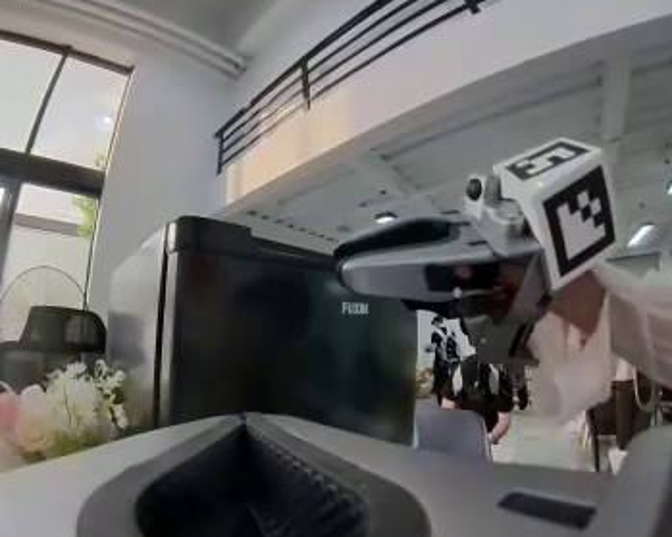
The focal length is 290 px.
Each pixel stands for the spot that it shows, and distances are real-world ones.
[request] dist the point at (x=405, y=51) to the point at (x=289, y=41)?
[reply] My estimate is 2.0 metres.
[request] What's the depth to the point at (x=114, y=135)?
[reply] Roughly 2.6 metres.
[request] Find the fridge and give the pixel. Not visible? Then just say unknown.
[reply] (x=247, y=322)
